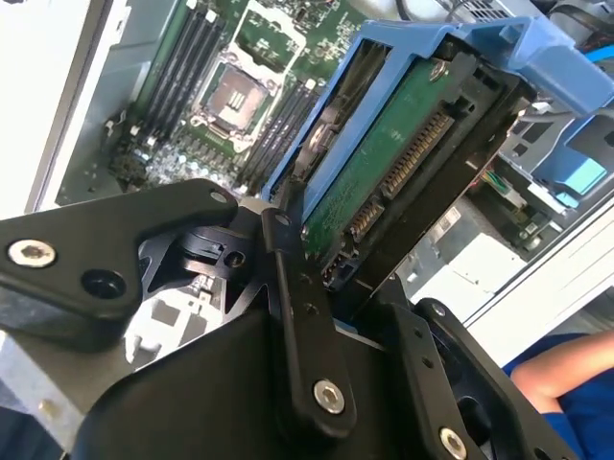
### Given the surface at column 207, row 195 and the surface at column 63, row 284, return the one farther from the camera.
the surface at column 207, row 195

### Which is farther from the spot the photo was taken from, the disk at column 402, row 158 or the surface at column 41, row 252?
the disk at column 402, row 158

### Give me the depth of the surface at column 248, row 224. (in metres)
0.115 m

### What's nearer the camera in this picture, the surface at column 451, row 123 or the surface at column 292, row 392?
the surface at column 292, row 392

